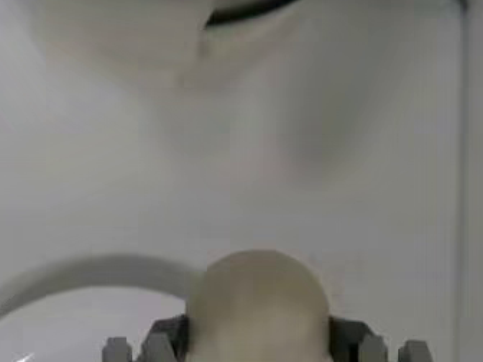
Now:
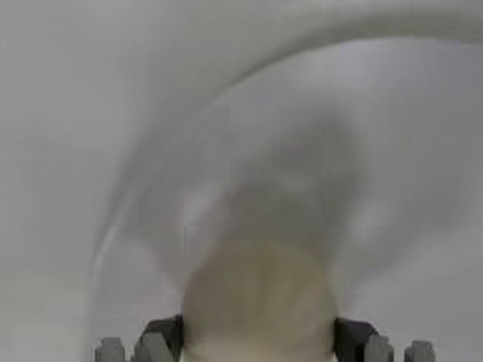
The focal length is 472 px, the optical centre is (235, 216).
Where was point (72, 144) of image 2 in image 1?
out of view
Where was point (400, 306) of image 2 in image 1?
out of view
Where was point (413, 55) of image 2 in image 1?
[92, 287]
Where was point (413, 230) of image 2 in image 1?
out of view
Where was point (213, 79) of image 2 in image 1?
out of view
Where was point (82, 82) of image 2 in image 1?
out of view
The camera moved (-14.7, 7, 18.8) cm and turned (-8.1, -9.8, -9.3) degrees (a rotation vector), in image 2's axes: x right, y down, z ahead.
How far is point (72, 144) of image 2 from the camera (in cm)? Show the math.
Match in image 1: out of view, so can't triangulate
Depth ≈ 25.2 cm
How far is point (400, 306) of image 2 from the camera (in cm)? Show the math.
Match in image 1: out of view, so can't triangulate
Depth ≈ 26.0 cm
